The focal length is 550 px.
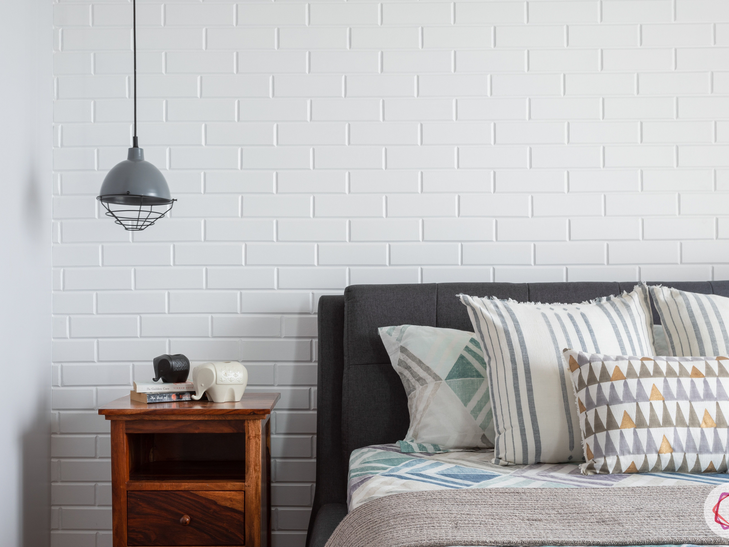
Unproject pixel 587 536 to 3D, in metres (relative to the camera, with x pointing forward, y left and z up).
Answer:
(0.84, -0.34, -0.40)

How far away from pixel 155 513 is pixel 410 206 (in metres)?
1.25

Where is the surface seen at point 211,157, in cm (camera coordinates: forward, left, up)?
(195, 54, 41)

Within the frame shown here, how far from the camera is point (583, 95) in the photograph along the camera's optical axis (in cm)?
196

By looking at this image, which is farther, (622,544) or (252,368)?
(252,368)

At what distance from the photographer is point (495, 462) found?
1.37 m

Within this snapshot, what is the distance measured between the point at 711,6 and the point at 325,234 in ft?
5.23

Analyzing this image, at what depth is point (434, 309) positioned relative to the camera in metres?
1.75

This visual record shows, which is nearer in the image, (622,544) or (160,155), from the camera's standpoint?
(622,544)

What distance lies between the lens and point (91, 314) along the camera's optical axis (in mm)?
1944

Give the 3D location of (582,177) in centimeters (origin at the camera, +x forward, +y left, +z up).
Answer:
(196, -78, 34)

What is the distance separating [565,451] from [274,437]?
1.02 meters

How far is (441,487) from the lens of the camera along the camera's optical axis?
45.6 inches

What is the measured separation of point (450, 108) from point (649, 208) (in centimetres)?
79

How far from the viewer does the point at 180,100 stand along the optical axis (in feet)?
6.39

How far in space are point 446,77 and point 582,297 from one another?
2.93 feet

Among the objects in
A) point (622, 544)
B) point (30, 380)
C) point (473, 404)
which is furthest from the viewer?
point (30, 380)

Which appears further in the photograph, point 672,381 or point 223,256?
point 223,256

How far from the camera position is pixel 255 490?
151cm

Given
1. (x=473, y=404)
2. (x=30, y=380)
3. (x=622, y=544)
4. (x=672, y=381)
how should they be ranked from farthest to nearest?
1. (x=30, y=380)
2. (x=473, y=404)
3. (x=672, y=381)
4. (x=622, y=544)

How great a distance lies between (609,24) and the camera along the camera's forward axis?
77.5 inches

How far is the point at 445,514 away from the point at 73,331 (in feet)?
5.12

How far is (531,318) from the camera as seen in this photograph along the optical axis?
144 centimetres
